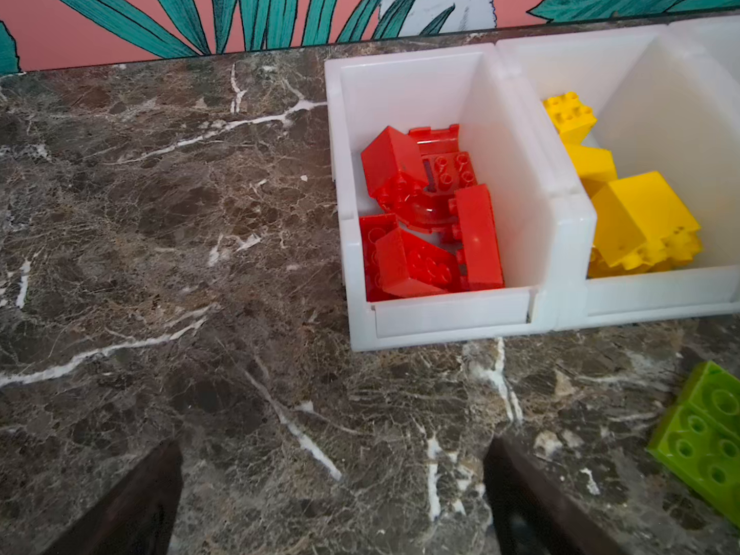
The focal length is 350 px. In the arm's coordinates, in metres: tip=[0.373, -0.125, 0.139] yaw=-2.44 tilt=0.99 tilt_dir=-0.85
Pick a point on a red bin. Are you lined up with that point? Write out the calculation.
Red bin: pixel (447, 321)
Spot straight below the gripper: (334, 467)
Error right in the image ~ 0.068 m
Error up in the image ~ 0.068 m
Image right, in the arm's axes = (cos(yaw), sin(yaw)) = (cos(-2.44), sin(-2.44)) = (-0.764, -0.645)
Image up, in the arm's axes = (-sin(yaw), cos(yaw)) = (0.645, -0.764)
Move = error right * image right + error up * image up = 0.068 * (-0.764, -0.645) + 0.068 * (0.645, -0.764) = (-0.008, -0.096) m
New position = tip + move = (0.373, -0.125) + (-0.008, -0.096) = (0.365, -0.221) m
Distance to move = sqrt((-0.008)**2 + (-0.096)**2) = 0.096 m
Lined up (within 0.02 m)? 0.096 >= 0.02, so no
